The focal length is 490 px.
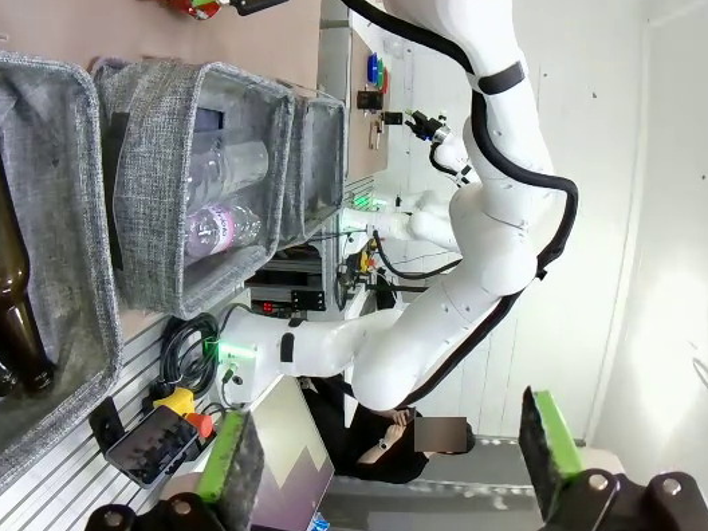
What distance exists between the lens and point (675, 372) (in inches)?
97.60

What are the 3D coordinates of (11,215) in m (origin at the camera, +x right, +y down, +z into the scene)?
(-0.208, -0.032, 0.243)

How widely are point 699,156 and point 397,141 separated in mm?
2056

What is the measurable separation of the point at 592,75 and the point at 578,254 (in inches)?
54.23

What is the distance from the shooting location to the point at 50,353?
12.30 inches

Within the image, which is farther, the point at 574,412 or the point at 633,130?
the point at 574,412

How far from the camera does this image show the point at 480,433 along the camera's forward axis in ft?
13.341

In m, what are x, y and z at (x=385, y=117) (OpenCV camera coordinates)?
(0.169, -0.818, 2.591)

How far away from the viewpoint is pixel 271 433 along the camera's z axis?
3.451 feet

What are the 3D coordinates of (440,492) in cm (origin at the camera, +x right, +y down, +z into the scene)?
(63.7, 169.5, 331.1)

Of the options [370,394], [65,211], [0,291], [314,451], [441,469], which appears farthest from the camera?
[441,469]

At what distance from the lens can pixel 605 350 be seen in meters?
3.666

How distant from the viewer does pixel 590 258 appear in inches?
137.28

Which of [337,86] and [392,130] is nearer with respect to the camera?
[337,86]

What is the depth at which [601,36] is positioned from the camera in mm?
2978

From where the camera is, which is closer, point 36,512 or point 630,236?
point 36,512

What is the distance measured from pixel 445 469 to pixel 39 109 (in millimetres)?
3804

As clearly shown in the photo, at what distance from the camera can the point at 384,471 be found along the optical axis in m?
2.503

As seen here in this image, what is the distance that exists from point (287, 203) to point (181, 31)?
311 mm

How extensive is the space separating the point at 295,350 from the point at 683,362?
256.1cm

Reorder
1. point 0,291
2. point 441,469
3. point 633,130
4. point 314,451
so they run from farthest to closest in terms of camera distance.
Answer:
1. point 441,469
2. point 633,130
3. point 314,451
4. point 0,291

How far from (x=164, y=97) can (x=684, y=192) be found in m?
3.089

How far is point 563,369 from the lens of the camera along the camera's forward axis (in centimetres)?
377.3
